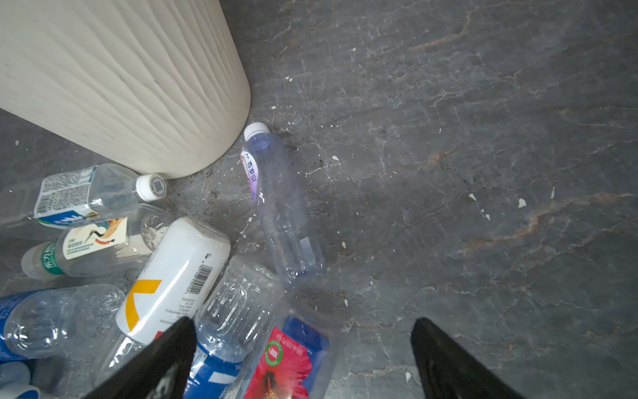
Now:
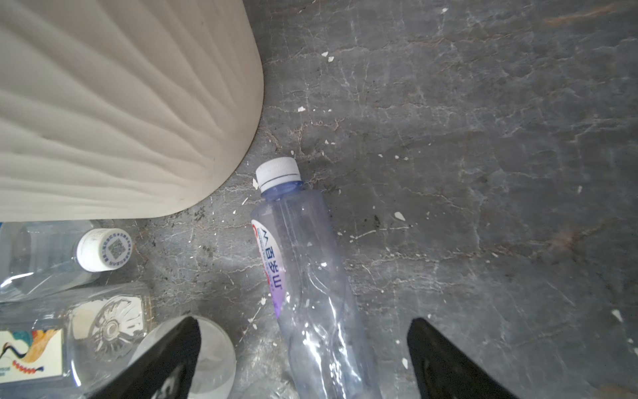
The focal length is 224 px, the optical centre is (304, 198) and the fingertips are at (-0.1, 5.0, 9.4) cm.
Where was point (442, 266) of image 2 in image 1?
[363, 183]
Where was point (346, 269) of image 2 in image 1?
[303, 192]
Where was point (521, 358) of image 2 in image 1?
[417, 231]
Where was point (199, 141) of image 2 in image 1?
[211, 109]
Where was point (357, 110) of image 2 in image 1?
[306, 104]
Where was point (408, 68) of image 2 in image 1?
[335, 79]
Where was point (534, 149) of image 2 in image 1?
[411, 112]
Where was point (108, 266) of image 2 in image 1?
[154, 195]
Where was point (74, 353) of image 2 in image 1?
[134, 230]
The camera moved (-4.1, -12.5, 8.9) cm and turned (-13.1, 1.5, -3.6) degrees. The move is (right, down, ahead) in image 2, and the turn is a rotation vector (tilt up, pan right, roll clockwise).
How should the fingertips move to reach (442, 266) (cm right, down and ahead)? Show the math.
Same point in image 1: (363, 183)
Lens distortion: small
Corrected for the turn = (363, 183) rotated by (13.1, -1.5, 3.6) degrees = (362, 134)
Disparity in y = 134 - 266 = -132 px
Pixels from centre = 134 - 198 = -64 px
Depth = (focal length · move down - pixels from centre · move ahead) / disparity = (224 · (-12.5) - (-64) · 8.9) / (-132) = (-2800 - (-569.6)) / (-132) = -2230.4 / (-132) = 16.9 cm
Right of the camera ≈ 10.4 cm
Down from the camera ≈ 4.8 cm
From the fingertips = (right, down, depth) - fingertips = (10.4, 4.8, 16.9) - (-0.1, 5.0, 9.4) = (10.5, -0.2, 7.5) cm
Between the fingers? no
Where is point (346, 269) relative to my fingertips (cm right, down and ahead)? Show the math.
Same point in image 1: (303, 192)
Lens distortion: small
Corrected for the turn = (303, 192) rotated by (13.1, -1.5, 3.6) degrees = (299, 139)
Disparity in y = 139 - 269 = -130 px
Pixels from centre = 139 - 198 = -59 px
Depth = (focal length · move down - pixels from centre · move ahead) / disparity = (224 · (-12.5) - (-59) · 8.9) / (-130) = (-2800 - (-525.1)) / (-130) = -2274.9 / (-130) = 17.5 cm
Right of the camera ≈ 3.3 cm
Down from the camera ≈ 5.2 cm
From the fingertips = (right, down, depth) - fingertips = (3.3, 5.2, 17.5) - (-0.1, 5.0, 9.4) = (3.4, 0.2, 8.1) cm
Between the fingers? no
